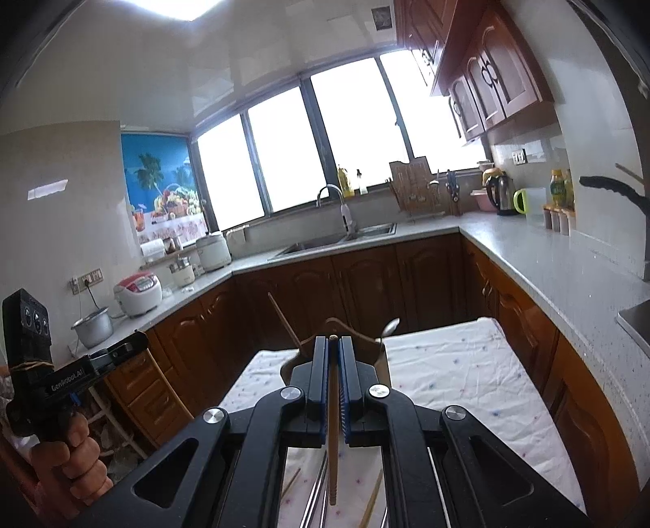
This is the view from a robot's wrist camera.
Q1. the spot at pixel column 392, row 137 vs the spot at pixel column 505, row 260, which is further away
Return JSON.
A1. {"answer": "spot at pixel column 392, row 137"}

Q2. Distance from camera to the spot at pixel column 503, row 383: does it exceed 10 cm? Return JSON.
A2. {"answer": true}

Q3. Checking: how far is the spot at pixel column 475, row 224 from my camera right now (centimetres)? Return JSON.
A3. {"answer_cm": 96.5}

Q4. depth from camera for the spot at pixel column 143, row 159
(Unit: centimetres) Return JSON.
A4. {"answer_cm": 138.9}

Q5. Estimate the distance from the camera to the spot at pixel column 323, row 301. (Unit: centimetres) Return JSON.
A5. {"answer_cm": 133.3}

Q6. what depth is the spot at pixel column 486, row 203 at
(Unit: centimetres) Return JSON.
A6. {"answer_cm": 114.8}

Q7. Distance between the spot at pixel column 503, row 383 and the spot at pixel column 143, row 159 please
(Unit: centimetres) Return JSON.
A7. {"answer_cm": 232.5}

